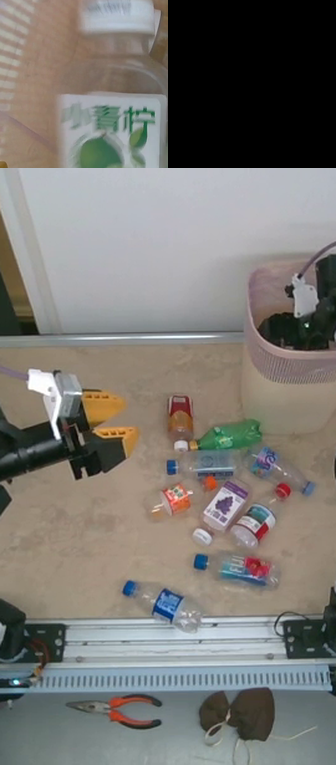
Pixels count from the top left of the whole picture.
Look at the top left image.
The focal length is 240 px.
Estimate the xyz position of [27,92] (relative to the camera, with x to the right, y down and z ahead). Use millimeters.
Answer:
(-33, 5, 142)

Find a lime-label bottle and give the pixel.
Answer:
[113, 143]

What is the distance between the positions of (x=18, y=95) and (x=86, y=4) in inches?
2.74

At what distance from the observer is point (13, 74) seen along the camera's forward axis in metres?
0.136

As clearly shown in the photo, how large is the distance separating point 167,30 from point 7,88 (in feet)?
0.421

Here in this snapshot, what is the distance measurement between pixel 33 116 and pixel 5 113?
0.062 feet

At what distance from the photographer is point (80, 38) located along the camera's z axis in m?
0.158

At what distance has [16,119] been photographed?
140 mm

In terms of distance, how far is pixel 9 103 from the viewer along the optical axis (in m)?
0.136

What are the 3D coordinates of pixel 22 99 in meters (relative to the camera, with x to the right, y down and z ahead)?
(-0.036, 0.009, 0.140)

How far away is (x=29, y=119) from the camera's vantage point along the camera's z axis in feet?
0.480

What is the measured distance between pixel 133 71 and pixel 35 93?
0.061 meters

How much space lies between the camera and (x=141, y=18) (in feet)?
0.471

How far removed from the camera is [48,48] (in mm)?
144

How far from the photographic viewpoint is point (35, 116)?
149 millimetres
